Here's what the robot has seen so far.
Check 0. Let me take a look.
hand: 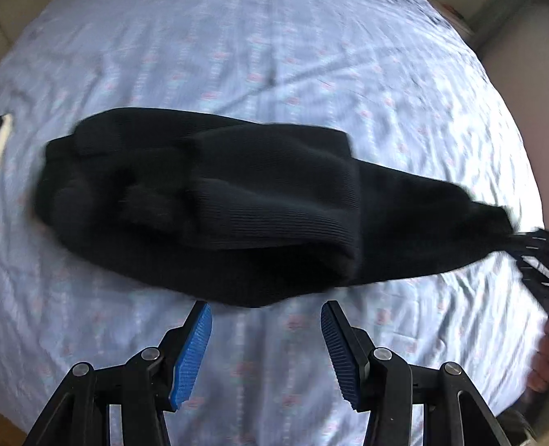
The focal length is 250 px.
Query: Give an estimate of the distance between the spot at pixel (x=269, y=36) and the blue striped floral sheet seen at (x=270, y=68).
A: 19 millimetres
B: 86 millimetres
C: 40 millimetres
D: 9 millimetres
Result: B
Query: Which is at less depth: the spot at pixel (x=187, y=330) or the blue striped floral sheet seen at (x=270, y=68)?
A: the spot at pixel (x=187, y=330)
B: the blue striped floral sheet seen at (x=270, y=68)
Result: A
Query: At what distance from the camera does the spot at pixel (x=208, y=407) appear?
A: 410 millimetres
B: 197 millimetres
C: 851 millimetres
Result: B
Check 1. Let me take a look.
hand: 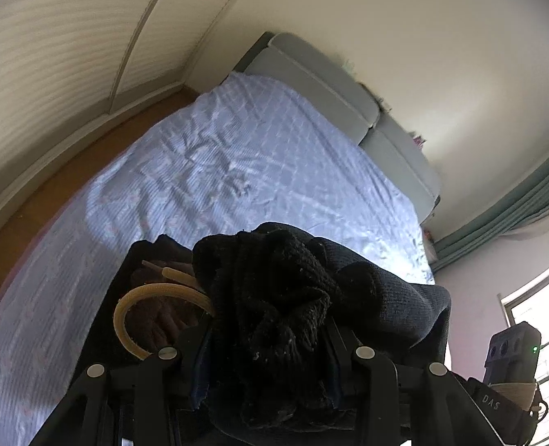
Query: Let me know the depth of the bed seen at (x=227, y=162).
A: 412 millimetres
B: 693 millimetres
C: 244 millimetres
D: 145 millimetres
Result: B
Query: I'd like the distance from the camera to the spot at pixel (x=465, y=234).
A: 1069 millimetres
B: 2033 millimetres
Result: B
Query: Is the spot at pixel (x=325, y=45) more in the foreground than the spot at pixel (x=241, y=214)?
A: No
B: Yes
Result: A
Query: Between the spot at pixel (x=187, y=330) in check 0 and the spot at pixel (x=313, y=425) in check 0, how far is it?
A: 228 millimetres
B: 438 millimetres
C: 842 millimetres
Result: A
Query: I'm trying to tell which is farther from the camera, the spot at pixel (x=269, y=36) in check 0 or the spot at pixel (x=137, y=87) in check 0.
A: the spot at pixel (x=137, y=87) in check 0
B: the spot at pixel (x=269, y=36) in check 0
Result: B
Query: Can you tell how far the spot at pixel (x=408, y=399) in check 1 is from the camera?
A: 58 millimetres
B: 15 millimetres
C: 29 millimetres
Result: A
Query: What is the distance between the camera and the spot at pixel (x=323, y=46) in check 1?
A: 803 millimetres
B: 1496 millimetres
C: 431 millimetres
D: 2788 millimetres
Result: B
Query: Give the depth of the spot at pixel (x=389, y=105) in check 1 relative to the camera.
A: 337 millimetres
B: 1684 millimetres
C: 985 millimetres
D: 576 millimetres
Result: B
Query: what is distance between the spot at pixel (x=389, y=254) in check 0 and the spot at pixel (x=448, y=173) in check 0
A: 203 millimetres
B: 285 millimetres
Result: A
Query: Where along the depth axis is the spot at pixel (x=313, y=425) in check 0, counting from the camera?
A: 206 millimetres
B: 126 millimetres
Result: A
